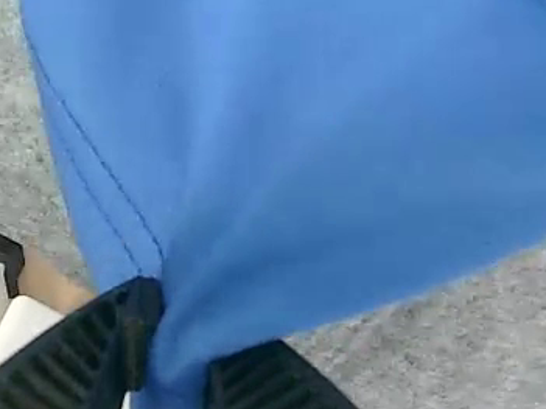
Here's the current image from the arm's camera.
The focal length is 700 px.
Seen from the camera, the spot at pixel (175, 374) lies at a depth of 12.0 cm.
From where the picture was taken, the spot at pixel (304, 41) is about 15.4 cm away.
From the viewpoint of this photo, the spot at pixel (206, 97) is 15.8 cm away.
A string stretched from the spot at pixel (173, 122) to the spot at pixel (91, 17) would measure 3.0 cm.
The spot at pixel (119, 90) sits 16.3 cm from the camera.
The spot at pixel (173, 122) has a depth from the camera of 16.2 cm.
